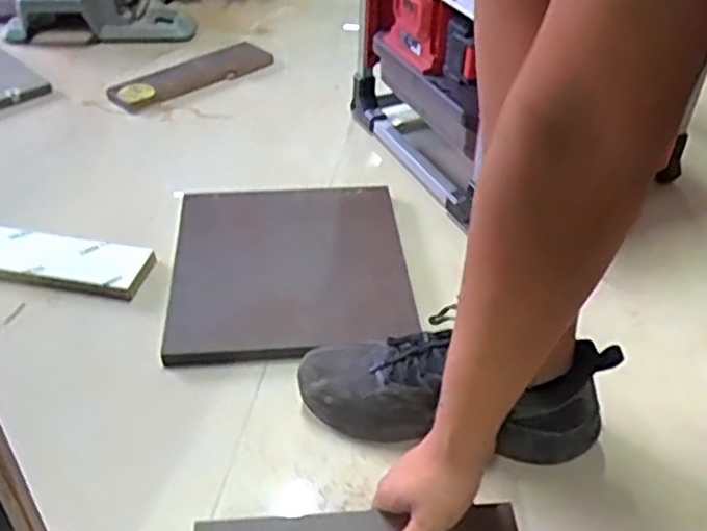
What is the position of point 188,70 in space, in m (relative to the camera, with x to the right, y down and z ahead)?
(-0.307, -0.363, 1.353)

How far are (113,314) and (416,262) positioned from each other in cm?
39.7

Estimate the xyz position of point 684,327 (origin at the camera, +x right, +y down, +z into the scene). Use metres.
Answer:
(0.391, 0.073, 0.856)

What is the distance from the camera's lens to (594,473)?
69.3 cm

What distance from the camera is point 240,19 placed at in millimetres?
1557

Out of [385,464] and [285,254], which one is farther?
[285,254]

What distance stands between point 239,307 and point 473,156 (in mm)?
350

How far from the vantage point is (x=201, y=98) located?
4.186ft

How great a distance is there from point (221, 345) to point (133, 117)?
58.3 centimetres

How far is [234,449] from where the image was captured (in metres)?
0.721

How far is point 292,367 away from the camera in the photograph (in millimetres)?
772

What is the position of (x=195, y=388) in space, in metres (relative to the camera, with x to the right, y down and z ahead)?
(-0.165, 0.129, 0.762)

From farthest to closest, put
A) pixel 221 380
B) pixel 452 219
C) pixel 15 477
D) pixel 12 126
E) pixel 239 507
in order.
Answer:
pixel 12 126
pixel 452 219
pixel 221 380
pixel 239 507
pixel 15 477

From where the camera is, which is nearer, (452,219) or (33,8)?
(452,219)

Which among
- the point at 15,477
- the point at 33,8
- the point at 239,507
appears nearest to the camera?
the point at 15,477

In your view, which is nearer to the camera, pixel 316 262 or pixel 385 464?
pixel 385 464

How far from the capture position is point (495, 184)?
1.403ft

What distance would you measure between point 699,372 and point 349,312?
39.5 centimetres

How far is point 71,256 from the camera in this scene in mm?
902

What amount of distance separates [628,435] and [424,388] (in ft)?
0.739

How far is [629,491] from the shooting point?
26.97 inches

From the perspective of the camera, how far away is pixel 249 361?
787 mm

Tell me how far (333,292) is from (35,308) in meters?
0.346
